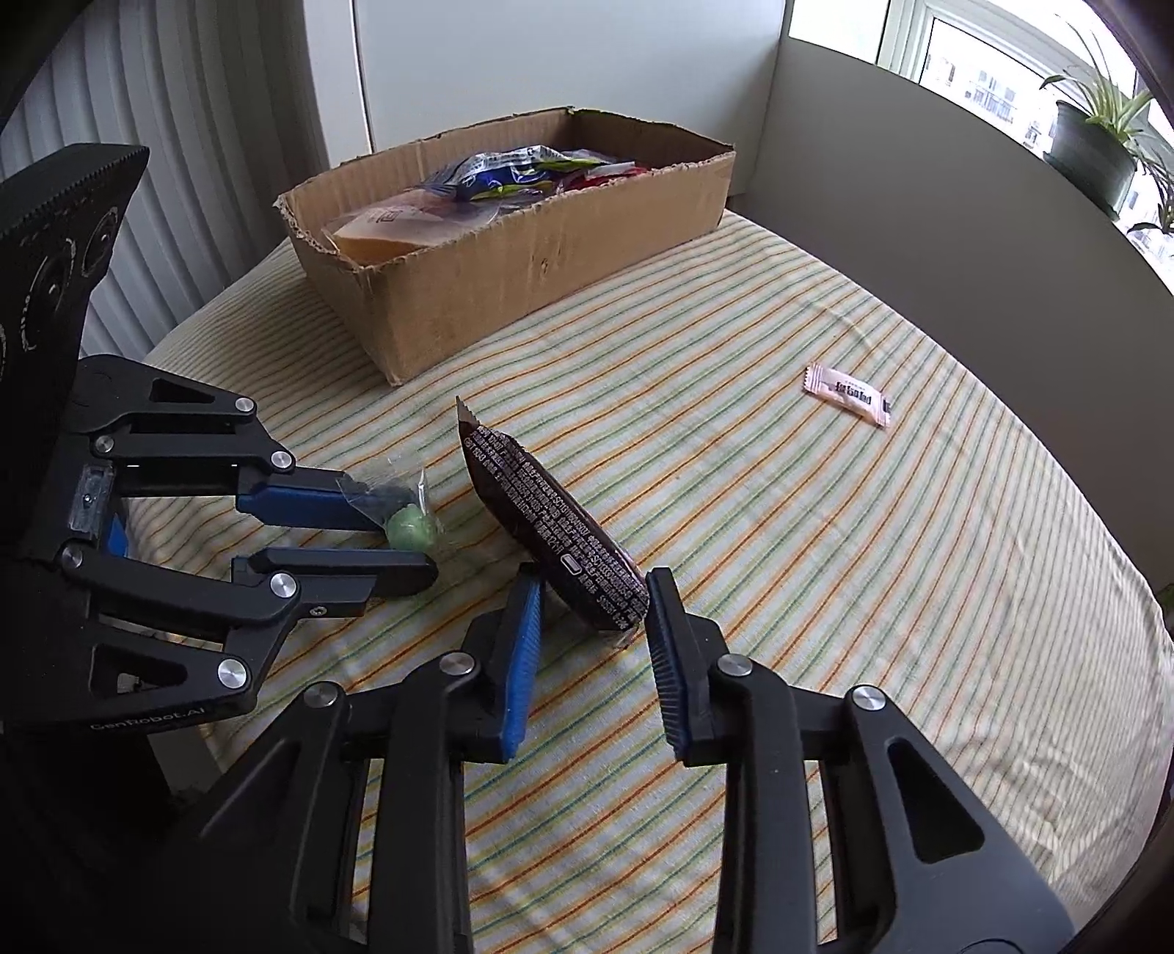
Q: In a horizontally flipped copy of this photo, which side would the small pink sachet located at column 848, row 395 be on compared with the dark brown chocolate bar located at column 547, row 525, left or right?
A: left
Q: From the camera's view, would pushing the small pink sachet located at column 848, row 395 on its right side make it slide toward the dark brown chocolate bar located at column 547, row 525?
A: yes
